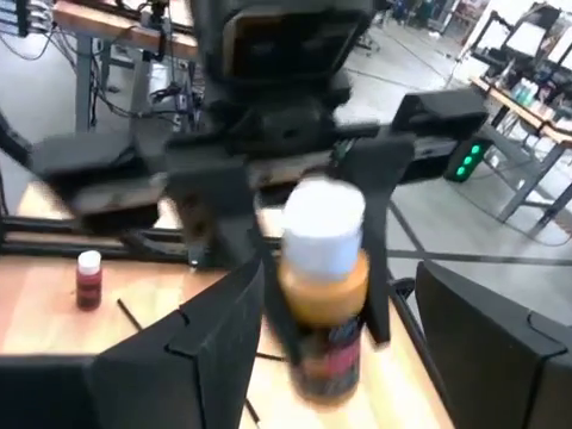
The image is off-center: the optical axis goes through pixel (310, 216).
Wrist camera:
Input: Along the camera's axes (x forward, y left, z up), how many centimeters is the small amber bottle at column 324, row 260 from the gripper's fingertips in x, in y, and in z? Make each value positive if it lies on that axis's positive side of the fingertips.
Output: (1.2, 0.5, 0.3)
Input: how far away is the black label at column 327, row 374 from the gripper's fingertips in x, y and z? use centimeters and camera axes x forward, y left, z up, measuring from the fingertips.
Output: (3.1, 0.4, -4.1)
